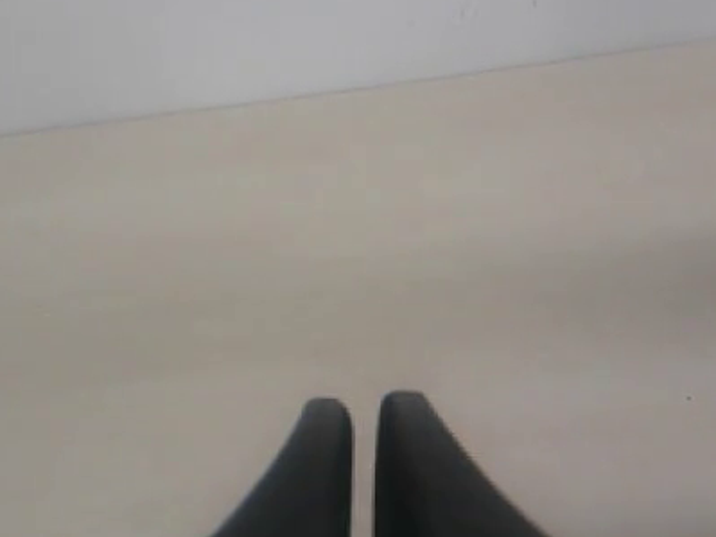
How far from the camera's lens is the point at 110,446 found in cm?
39.3

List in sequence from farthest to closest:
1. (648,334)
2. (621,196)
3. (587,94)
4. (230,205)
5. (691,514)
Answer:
(587,94) → (230,205) → (621,196) → (648,334) → (691,514)

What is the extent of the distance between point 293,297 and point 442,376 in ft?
0.337

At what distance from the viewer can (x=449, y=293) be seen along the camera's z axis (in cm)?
45.0

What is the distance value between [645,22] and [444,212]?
0.826 ft

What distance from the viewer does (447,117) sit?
61.1 cm

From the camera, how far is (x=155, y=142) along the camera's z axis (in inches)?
25.23

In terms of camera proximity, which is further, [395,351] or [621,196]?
[621,196]

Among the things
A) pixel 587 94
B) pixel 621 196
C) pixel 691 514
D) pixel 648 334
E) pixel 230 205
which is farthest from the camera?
pixel 587 94

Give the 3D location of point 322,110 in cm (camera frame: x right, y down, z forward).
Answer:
(-2.6, -11.6, 64.9)

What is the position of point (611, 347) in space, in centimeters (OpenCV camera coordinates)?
(11.5, 3.6, 40.2)

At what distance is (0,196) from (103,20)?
0.141m

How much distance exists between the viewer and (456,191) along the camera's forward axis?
1.739 ft

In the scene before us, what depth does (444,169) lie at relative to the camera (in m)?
0.554

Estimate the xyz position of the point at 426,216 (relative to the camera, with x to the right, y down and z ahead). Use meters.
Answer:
(0.040, -0.030, 0.513)

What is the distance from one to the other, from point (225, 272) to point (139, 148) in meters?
0.188

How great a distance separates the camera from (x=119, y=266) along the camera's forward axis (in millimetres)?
512

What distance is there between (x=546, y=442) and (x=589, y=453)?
1.7 centimetres

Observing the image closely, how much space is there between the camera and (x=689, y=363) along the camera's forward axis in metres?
0.388

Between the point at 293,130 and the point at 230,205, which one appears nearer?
the point at 230,205

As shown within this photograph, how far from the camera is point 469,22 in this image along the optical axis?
0.636 metres

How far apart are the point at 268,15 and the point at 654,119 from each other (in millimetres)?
273

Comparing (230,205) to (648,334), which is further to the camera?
(230,205)
